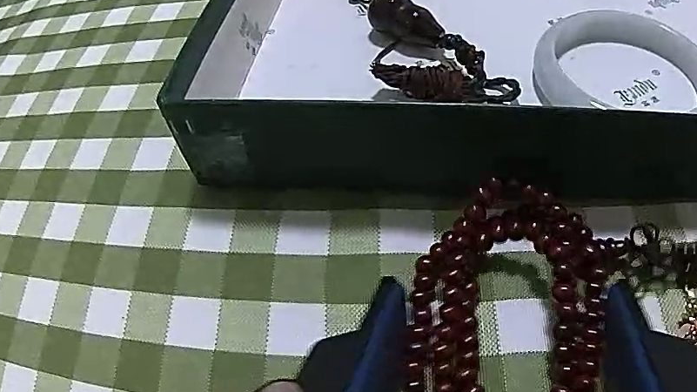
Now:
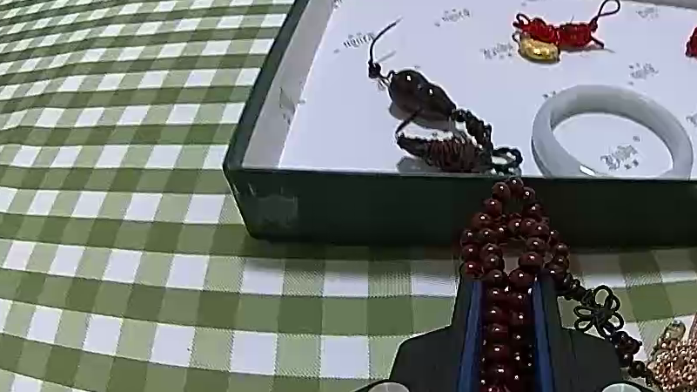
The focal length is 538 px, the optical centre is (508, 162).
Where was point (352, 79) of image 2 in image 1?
[331, 6]
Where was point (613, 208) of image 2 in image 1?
[628, 149]
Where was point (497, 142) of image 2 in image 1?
[491, 71]
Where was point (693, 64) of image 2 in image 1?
out of view
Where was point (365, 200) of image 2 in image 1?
[322, 137]
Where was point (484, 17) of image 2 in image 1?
out of view
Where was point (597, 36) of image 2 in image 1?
out of view
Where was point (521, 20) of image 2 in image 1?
out of view
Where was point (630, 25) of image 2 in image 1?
out of view
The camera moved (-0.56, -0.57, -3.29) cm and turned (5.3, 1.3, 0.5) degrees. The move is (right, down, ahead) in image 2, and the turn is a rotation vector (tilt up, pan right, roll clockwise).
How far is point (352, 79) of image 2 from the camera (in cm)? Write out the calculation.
Match in image 1: (331, 6)
Lens distortion: too large to triangulate
Depth ~ 24.3 cm
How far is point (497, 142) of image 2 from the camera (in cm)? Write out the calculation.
Match in image 1: (491, 71)
Lens distortion: small
Without the rotation = (491, 71) rotated by (-5.3, -1.3, -0.5) degrees = (478, 122)
Disparity in y = 122 - 142 = -20 px
Pixels from centre = 122 - 162 = -40 px
Depth = (focal length * move down - pixels from centre * move ahead) / disparity = (538 * (-0.57) - (-40) * (-3.29)) / (-20) = (-306.66 - 131.6) / (-20) = -438.26 / (-20) = 21.9 cm
